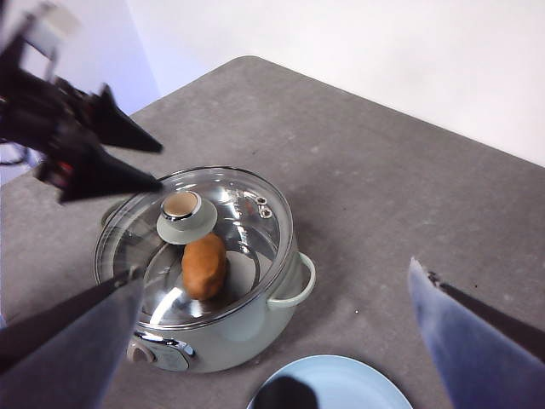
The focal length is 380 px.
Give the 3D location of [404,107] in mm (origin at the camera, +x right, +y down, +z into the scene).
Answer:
(263, -200, 805)

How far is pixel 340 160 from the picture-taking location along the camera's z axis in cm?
73.2

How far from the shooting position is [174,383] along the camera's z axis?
0.086 meters

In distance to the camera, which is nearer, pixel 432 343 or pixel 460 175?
pixel 432 343

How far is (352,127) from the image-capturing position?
31.33 inches

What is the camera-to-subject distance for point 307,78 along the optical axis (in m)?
0.946

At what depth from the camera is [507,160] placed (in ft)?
2.240

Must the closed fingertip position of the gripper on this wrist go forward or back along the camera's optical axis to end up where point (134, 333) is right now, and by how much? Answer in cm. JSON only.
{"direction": "back", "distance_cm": 4.9}

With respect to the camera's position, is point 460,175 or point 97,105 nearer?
point 97,105

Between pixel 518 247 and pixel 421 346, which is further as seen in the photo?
pixel 518 247

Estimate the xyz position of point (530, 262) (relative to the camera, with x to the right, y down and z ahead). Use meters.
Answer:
(0.356, 0.084, 0.545)

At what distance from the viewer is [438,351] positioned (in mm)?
80

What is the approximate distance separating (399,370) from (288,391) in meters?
0.418

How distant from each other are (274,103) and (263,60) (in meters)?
0.216

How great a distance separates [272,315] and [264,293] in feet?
0.154

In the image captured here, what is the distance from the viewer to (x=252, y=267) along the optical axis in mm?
557

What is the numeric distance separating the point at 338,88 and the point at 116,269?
0.652m

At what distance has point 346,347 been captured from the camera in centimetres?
49.2

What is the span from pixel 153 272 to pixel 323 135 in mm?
433

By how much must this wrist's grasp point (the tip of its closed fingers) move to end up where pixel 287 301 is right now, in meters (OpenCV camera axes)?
(0.009, 0.080, 0.279)

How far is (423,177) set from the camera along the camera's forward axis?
2.221ft

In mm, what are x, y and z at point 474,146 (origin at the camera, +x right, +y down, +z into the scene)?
(364, -106, 719)

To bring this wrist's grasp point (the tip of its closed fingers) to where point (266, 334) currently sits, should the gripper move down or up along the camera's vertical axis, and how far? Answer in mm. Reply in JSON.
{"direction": "down", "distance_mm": 130}

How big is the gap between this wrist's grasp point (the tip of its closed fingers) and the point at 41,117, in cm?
30.7

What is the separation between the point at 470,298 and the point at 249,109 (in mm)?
833

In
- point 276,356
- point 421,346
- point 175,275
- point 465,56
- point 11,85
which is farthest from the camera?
point 465,56

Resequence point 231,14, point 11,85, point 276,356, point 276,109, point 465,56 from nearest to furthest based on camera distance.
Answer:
point 11,85
point 276,356
point 465,56
point 276,109
point 231,14
